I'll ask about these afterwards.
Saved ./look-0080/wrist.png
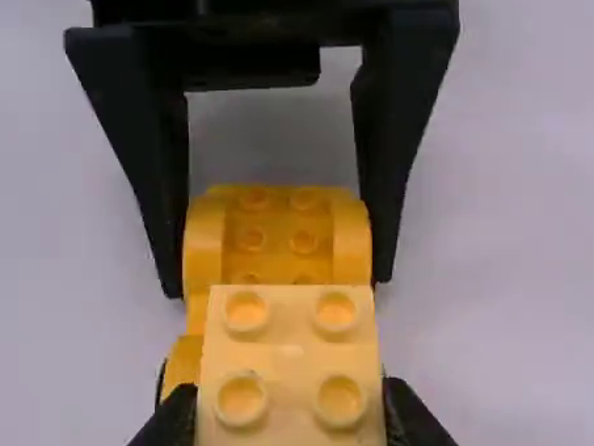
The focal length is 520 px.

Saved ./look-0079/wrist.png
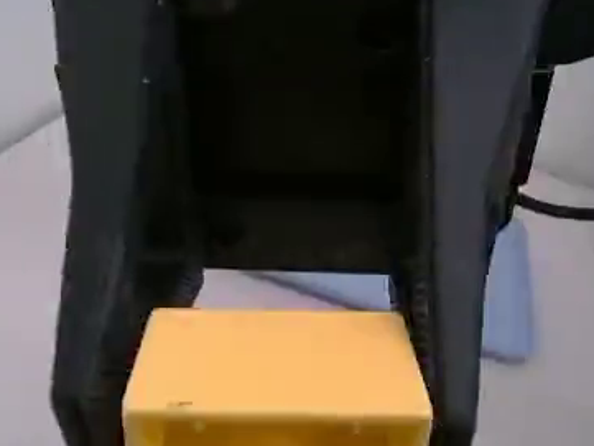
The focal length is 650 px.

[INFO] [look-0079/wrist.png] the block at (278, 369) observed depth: 72 mm
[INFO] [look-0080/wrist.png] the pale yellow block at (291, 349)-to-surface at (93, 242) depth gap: 89 mm
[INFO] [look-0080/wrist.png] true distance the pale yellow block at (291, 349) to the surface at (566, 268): 134 mm
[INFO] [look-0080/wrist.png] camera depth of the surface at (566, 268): 184 mm
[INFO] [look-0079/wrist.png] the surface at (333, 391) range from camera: 69 mm
